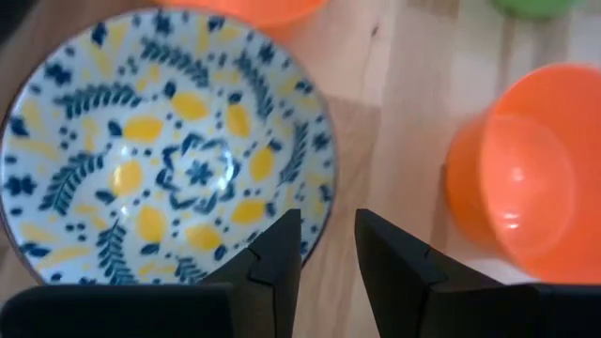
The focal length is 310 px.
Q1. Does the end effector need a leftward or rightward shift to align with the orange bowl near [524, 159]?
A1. right

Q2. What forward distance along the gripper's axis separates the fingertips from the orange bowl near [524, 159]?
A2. 9.0cm

